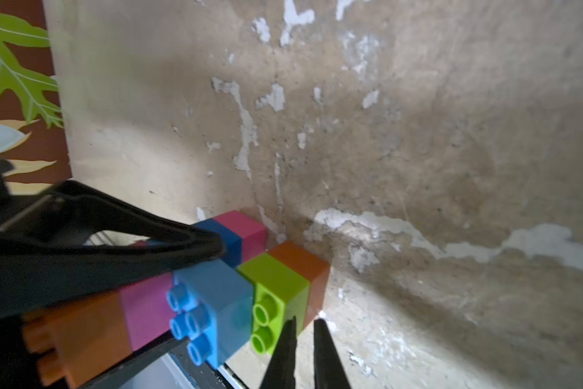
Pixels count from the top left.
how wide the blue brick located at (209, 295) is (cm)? roughly 3.6 cm
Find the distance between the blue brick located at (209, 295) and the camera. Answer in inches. roughly 3.8 in
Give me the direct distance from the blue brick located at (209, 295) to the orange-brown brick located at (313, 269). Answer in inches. roughly 2.0 in
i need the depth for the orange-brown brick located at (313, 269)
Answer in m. roughly 0.119 m
